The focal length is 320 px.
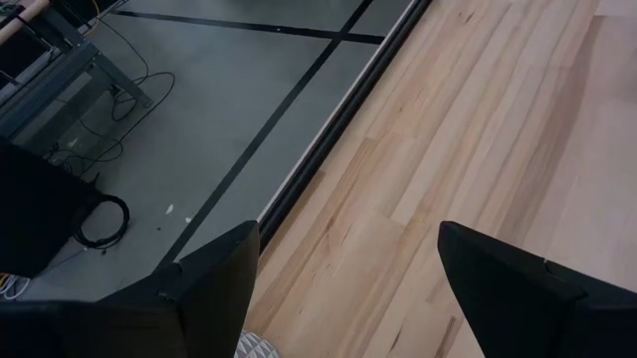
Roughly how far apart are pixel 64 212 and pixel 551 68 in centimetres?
239.4

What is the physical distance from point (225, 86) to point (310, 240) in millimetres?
2089

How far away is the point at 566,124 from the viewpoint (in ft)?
1.273

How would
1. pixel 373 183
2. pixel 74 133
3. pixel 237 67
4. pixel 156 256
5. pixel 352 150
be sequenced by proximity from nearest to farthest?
pixel 373 183, pixel 352 150, pixel 156 256, pixel 237 67, pixel 74 133

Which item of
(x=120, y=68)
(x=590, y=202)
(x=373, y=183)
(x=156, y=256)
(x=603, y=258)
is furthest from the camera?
(x=120, y=68)

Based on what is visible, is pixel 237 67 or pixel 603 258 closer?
pixel 603 258

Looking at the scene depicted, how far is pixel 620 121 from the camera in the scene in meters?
0.368

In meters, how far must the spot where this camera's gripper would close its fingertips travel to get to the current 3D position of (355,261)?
0.293

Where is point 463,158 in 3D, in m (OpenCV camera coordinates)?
(0.183, -0.030, 0.413)

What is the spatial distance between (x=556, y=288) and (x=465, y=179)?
36.2 centimetres

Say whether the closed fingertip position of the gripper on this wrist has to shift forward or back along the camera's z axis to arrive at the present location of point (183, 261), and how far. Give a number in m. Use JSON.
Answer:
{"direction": "back", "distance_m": 0.034}

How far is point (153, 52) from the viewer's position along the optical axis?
295.9 cm

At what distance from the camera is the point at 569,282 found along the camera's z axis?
6.4 centimetres

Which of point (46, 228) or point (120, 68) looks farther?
point (120, 68)

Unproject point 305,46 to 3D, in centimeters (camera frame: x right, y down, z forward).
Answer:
(-10.6, -92.4, 218.8)

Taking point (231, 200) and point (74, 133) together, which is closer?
point (231, 200)

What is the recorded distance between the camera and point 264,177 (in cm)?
168.2

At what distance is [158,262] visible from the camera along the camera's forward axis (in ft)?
5.308

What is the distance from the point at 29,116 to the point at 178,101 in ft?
2.808

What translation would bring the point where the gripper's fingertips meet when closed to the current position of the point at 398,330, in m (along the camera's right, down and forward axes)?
(0.071, 0.136, 0.225)

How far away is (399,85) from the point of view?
518mm

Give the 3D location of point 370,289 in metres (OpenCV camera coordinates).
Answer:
(0.057, 0.123, 0.366)

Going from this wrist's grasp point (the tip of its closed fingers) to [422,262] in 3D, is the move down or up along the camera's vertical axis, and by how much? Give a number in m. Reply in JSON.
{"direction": "down", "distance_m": 0.072}

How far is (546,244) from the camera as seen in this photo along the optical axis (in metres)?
0.329

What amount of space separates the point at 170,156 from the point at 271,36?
3.797 feet

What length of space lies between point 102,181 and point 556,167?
2.491 m

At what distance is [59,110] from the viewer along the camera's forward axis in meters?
2.309
